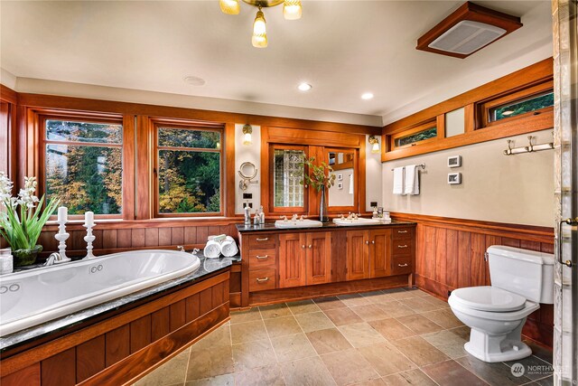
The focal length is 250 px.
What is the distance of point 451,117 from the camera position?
2.89 m

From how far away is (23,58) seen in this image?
87.6 inches

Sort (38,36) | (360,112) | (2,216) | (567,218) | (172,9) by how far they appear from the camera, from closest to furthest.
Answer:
(567,218), (172,9), (38,36), (2,216), (360,112)

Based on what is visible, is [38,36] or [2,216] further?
[2,216]

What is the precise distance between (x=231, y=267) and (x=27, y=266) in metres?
1.86

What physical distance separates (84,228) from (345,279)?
10.2ft

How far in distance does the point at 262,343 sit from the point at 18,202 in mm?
2591

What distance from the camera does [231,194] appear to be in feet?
10.6

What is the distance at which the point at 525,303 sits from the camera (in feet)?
6.14

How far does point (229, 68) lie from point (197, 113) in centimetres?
94

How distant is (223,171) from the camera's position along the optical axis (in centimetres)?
334

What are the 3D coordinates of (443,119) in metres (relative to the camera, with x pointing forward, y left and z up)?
(2.95, -1.84, 0.87)

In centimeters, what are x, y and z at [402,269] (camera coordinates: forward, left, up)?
(334, -153, -103)

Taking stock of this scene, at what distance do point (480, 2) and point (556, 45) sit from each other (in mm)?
800

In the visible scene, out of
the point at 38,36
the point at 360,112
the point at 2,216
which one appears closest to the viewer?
the point at 38,36

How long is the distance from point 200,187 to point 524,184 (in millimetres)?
3439

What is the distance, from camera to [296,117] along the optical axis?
11.5ft

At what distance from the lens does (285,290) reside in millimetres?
2932

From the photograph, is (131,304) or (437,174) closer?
(131,304)

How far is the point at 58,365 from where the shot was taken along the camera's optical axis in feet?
4.39

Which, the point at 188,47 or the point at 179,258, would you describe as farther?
the point at 179,258

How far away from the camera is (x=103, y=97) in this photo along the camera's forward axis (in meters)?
2.80

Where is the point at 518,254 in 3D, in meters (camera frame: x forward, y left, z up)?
(2.02, -1.88, -0.50)
